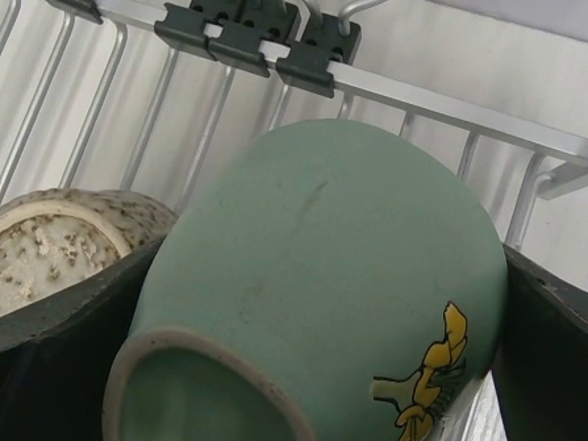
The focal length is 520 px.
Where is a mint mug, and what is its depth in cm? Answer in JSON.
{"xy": [313, 329], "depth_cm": 8.0}
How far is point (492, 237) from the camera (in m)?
0.11
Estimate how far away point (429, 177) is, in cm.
10.4
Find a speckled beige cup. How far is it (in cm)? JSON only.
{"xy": [48, 240], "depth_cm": 15.1}
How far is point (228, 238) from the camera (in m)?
0.09
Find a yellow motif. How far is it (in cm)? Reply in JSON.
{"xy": [418, 398], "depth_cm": 8.6}
